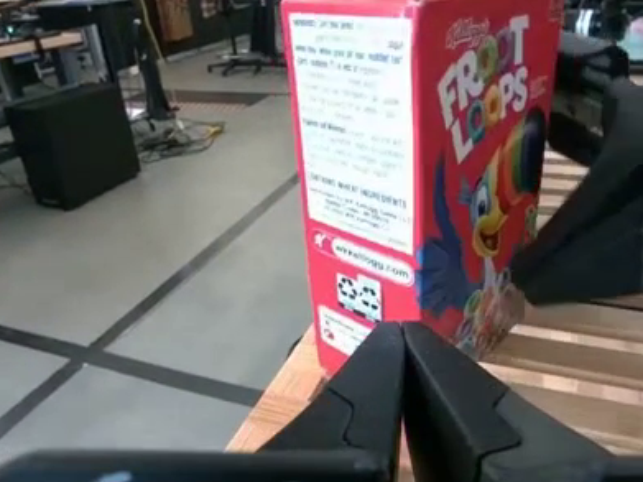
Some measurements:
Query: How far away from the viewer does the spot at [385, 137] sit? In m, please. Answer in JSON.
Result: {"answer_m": 0.13}
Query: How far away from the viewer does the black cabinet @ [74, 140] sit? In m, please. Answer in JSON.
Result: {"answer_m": 2.99}
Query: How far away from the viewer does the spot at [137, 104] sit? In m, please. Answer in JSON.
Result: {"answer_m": 4.14}
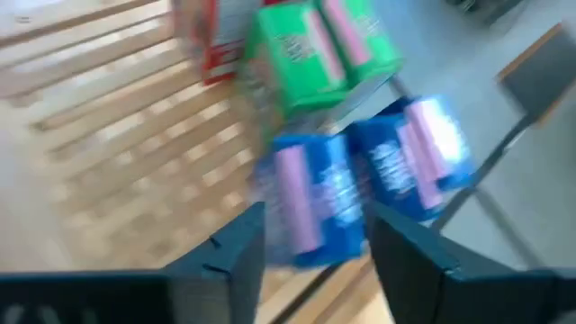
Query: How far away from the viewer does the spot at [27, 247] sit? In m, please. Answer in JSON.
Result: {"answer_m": 0.33}
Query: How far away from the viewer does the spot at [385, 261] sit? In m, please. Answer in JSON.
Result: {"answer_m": 0.09}
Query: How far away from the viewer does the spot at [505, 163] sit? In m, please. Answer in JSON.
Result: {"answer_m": 2.00}
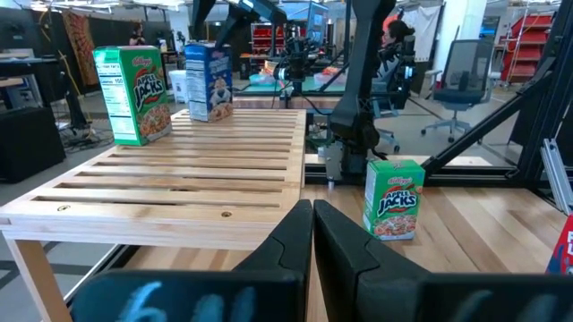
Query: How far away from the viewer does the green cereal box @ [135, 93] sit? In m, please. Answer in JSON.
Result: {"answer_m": 0.36}
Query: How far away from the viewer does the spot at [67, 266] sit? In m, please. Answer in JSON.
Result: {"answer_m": 1.63}
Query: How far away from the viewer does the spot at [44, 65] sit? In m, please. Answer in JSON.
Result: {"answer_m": 3.30}
